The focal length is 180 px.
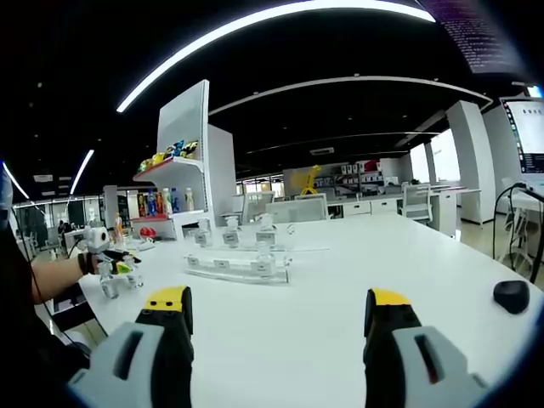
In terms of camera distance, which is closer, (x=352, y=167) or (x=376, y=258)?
(x=376, y=258)

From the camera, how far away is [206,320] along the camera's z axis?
0.249 metres

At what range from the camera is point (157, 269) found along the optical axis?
1.629 ft

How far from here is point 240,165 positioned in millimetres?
5527

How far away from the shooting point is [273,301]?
313 millimetres

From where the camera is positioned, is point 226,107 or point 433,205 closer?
point 433,205

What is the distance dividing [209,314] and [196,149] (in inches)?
51.76

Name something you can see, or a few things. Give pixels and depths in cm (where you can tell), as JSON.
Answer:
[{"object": "black mouse", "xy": [512, 296]}, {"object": "rack", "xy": [239, 266], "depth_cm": 42.7}]

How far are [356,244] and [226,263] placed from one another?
44.4cm

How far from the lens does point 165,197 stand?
103.1cm

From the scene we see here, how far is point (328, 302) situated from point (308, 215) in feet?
3.373

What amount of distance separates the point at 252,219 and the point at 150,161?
113.5 cm

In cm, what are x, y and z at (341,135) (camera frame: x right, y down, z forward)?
(185.8, -209.2, 488.6)

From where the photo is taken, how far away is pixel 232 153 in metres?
3.940

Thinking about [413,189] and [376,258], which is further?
[413,189]

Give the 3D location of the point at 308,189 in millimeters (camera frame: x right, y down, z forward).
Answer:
(467, -254, 2800)

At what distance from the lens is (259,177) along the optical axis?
5.788 meters

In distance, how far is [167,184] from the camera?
138.4 cm
